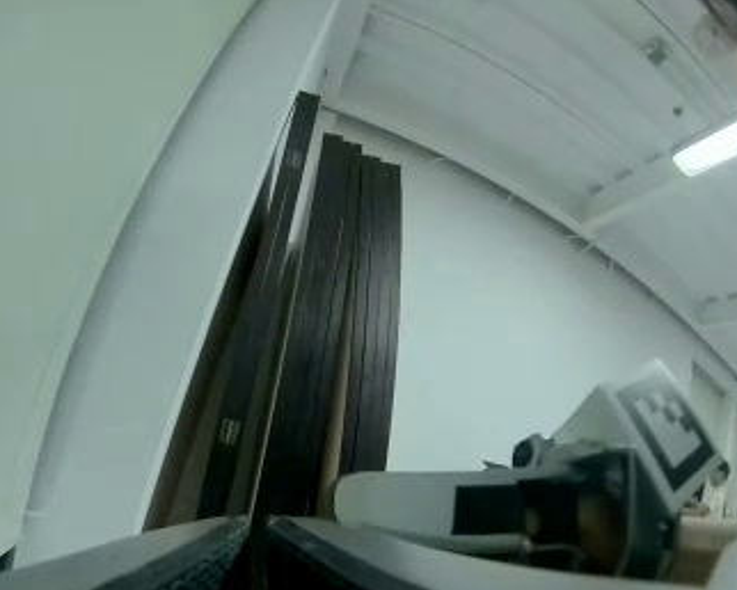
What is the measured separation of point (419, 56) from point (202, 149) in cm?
156.1

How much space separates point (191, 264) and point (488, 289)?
1.839m

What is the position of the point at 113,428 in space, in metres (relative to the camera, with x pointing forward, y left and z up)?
(0.504, 0.478, -0.256)

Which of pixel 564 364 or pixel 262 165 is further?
pixel 564 364

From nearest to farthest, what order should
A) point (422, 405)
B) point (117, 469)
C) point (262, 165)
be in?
point (117, 469) < point (262, 165) < point (422, 405)

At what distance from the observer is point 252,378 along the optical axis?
2.253 feet

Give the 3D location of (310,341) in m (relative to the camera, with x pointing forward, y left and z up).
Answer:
(0.847, 0.141, -0.116)

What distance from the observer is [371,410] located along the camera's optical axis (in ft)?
2.849

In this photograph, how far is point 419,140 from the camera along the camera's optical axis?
85.97 inches

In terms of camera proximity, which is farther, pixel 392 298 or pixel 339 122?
pixel 339 122

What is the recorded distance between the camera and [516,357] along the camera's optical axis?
6.821 ft

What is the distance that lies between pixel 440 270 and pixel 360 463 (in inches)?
55.03

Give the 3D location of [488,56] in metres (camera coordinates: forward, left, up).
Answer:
(1.670, -0.668, 1.201)

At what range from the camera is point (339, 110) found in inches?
81.84

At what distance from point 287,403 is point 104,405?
425mm

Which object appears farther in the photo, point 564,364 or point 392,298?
point 564,364

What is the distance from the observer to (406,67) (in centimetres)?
183.7

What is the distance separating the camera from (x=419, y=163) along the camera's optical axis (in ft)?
7.297

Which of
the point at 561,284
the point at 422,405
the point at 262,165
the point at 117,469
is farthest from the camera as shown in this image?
the point at 561,284

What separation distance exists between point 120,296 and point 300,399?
48.5 cm

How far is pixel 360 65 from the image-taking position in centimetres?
186.4

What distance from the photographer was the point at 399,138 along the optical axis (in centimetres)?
223.7

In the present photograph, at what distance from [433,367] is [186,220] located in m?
1.506
